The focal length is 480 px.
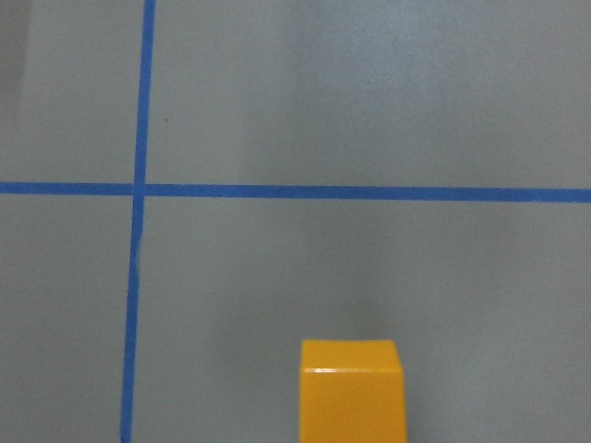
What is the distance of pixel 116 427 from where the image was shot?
1.265 ft

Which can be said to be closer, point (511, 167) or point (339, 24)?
point (511, 167)

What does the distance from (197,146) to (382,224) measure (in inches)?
6.30

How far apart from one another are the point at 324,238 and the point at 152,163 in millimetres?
153

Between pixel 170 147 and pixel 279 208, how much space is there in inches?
4.07

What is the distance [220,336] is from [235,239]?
77mm

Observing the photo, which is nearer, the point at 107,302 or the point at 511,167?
the point at 511,167

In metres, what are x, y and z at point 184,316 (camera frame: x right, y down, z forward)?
(-0.088, 0.075, 0.383)

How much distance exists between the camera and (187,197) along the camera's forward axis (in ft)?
1.28

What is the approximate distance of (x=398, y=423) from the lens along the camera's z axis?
0.15m

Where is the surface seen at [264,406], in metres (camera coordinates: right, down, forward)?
(-0.024, 0.142, 0.368)

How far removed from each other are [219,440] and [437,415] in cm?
16.7

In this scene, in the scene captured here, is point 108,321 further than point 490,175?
Yes

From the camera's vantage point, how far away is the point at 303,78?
14.94 inches

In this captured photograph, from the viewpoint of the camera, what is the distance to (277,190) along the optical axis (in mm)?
377

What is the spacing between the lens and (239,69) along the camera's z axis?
389 millimetres

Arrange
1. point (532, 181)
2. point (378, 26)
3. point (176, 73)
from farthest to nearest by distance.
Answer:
1. point (176, 73)
2. point (378, 26)
3. point (532, 181)

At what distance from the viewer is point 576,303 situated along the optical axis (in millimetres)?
337

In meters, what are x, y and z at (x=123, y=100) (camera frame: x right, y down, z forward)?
(-0.142, -0.100, 0.403)

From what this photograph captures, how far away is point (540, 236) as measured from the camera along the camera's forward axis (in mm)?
344

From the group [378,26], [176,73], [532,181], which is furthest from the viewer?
[176,73]

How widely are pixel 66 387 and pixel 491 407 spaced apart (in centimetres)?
33.2

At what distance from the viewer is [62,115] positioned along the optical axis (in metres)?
0.41
